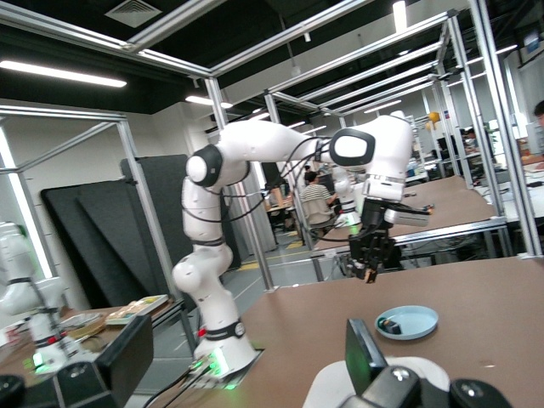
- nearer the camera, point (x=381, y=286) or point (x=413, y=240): Point (x=381, y=286).
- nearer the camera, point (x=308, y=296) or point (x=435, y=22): Point (x=308, y=296).
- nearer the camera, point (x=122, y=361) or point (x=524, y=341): Point (x=122, y=361).
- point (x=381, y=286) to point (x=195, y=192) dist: 2.9 feet.
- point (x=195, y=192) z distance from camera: 3.0 feet.
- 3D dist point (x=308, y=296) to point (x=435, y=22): 5.4 feet.
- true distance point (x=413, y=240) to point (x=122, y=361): 7.0 feet.
